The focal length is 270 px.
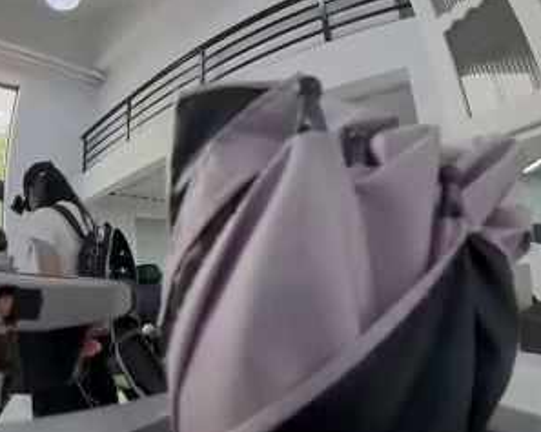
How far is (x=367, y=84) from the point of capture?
2.08 m

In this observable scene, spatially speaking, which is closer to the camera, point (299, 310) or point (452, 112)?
point (299, 310)

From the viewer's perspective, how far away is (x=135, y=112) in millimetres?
4021

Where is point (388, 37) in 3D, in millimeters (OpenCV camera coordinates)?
(871, -1431, 1868)

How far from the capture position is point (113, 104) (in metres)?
4.34

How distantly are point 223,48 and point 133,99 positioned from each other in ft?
6.02

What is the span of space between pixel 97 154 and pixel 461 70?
533.8 cm

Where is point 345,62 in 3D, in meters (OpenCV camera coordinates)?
(0.563, -1.246, 2.046)

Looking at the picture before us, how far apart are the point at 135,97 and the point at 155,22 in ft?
3.88

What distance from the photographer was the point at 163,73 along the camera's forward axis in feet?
12.04

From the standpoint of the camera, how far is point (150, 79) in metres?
3.79

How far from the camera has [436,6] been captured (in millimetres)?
546

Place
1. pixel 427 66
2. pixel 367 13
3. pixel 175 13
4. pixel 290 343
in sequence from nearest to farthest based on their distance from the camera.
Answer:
1. pixel 290 343
2. pixel 427 66
3. pixel 367 13
4. pixel 175 13

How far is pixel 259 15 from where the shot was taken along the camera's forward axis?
9.150 ft

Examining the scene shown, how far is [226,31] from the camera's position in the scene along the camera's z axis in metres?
3.03

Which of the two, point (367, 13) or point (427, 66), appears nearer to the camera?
point (427, 66)

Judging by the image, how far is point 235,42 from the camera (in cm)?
296.8

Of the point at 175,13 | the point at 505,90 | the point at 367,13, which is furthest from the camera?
the point at 175,13

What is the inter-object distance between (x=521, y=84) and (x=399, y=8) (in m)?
2.41

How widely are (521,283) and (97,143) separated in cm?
563.5

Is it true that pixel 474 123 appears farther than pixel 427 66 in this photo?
No

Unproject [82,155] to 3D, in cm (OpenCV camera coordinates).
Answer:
(-346.4, -115.5, 472.7)

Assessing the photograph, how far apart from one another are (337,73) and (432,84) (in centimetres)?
74.3
